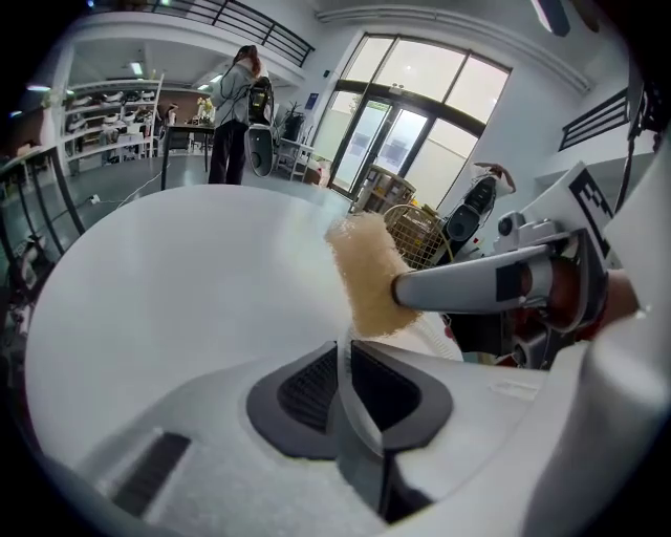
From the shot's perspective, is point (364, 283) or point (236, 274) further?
point (236, 274)

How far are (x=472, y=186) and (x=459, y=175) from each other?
4.125 ft

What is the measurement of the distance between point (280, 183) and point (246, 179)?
63.0 centimetres

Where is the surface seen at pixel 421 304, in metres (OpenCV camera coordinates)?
(0.049, 0.024, 0.089)

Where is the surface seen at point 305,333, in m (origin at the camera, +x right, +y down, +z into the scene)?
(-0.031, 0.059, 0.131)

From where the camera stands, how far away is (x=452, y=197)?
2.510 metres

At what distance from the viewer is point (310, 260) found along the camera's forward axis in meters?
0.205

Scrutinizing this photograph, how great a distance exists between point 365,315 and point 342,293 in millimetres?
78

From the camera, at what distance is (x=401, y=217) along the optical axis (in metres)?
2.374

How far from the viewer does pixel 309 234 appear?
251 millimetres

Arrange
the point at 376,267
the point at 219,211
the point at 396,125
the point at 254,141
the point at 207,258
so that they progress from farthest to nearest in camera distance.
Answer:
the point at 396,125
the point at 254,141
the point at 219,211
the point at 207,258
the point at 376,267

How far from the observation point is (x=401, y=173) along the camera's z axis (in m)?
2.928

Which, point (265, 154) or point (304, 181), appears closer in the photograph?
point (265, 154)

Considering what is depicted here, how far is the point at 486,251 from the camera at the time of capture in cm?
222.7

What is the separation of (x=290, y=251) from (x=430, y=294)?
0.169 m

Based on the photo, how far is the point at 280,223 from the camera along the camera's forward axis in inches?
9.31

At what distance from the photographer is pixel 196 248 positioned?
13.5 cm

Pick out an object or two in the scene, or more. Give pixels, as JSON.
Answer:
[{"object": "plate", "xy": [359, 410]}]
